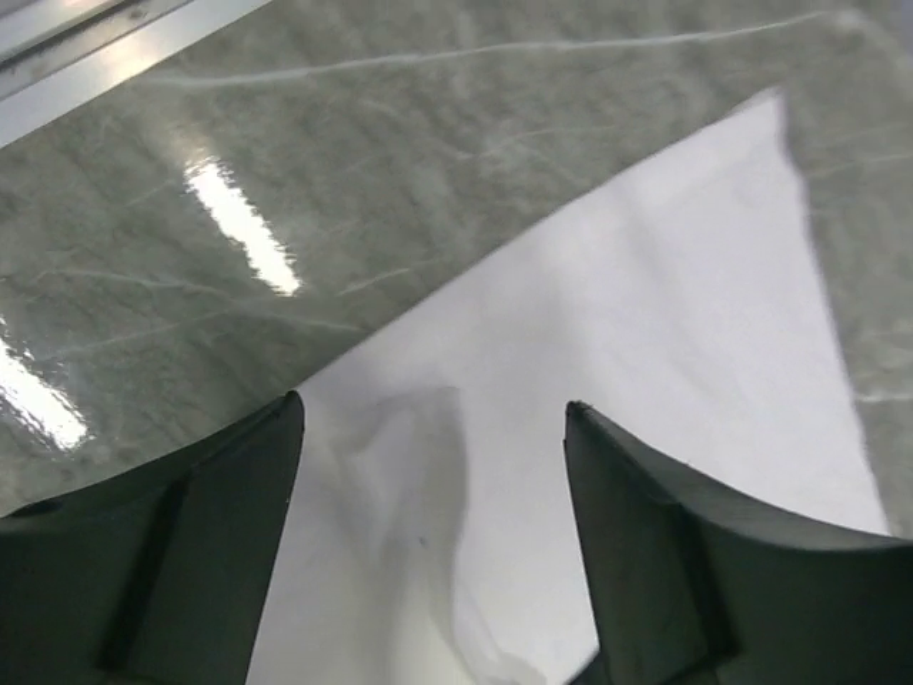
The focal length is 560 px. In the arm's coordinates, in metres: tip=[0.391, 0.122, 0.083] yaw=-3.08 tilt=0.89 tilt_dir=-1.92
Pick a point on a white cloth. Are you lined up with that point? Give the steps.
White cloth: at (661, 303)
Where the gripper would land, going straight down: (359, 377)
Error right in the picture ~ 0.148 m
Error up in the picture ~ 0.028 m
Picture right, in the arm's axes = (cos(yaw), sin(yaw)) = (cos(-3.08), sin(-3.08)) = (-0.998, -0.062)
Picture up, in the arm's axes = (-sin(yaw), cos(yaw)) = (0.062, -0.998)
Move = error right * picture right + error up * picture up = 0.148 * (-0.998, -0.062) + 0.028 * (0.062, -0.998) = (-0.146, -0.037) m
Goal = tip + move = (0.391, 0.122) + (-0.146, -0.037) = (0.245, 0.085) m
Length of the move = sqrt((-0.146)**2 + (-0.037)**2) = 0.151 m
Lined up (within 0.02 m)? 0.151 >= 0.02, so no
